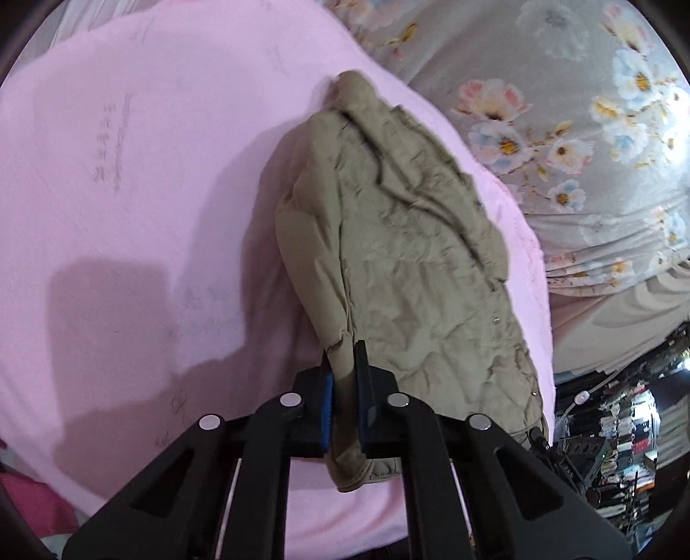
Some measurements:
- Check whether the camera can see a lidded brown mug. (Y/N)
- N
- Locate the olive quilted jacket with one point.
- (414, 276)
